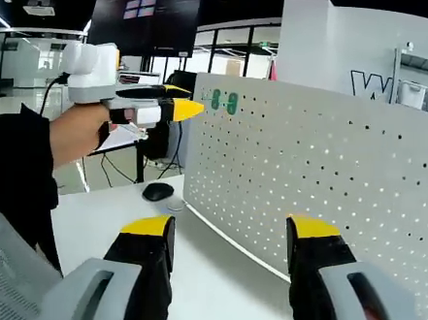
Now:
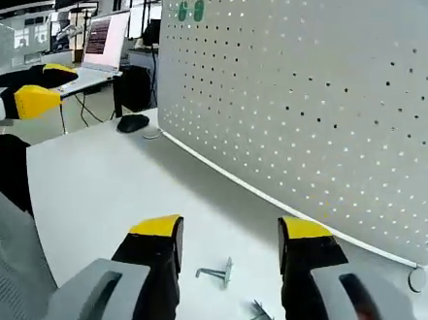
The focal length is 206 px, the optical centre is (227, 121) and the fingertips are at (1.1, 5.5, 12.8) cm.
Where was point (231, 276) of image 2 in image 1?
out of view
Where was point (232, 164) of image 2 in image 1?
[247, 238]
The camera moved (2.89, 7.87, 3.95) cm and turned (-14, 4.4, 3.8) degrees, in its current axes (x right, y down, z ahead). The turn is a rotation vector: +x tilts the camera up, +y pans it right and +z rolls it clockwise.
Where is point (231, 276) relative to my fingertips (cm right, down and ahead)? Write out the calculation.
Match in image 1: out of view, so can't triangulate
Depth by eye ≈ 21.1 cm
Right of the camera ≈ 0.6 cm
Down from the camera ≈ 20.1 cm
From the fingertips = (right, down, depth) − fingertips = (0.6, 20.1, 21.1) − (1.1, 5.5, 12.8) = (-0.5, 14.6, 8.3) cm
If I closed now, would that point be between the fingertips? no
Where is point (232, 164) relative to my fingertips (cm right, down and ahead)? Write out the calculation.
Match in image 1: (247, 238)
Lens distortion: too large to triangulate
Depth by eye ≈ 39.2 cm
Right of the camera ≈ 1.0 cm
Down from the camera ≈ 8.4 cm
From the fingertips = (right, down, depth) − fingertips = (1.0, 8.4, 39.2) − (1.1, 5.5, 12.8) = (-0.1, 2.9, 26.4) cm
If I closed now, would that point be between the fingertips? no
